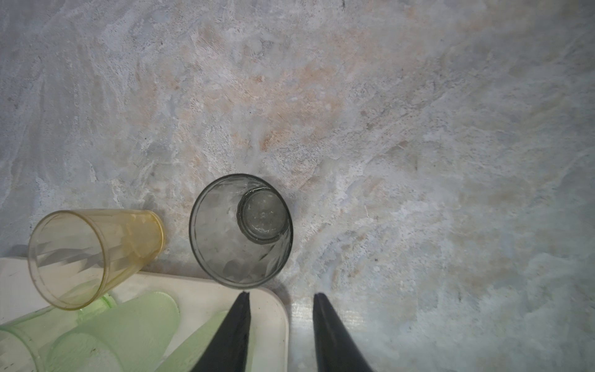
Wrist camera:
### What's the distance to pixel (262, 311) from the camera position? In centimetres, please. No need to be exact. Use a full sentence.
Judging by eye, pixel (262, 311) is 22 cm from the camera.

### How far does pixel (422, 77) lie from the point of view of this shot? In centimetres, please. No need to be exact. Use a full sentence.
The image puts pixel (422, 77) at a depth of 20 cm.

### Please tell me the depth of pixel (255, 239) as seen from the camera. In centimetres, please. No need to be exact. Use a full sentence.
The distance between the lens and pixel (255, 239) is 22 cm.

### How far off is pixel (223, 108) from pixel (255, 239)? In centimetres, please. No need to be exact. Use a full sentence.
Measured point to point, pixel (255, 239) and pixel (223, 108) are 13 cm apart.

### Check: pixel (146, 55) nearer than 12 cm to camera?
No.

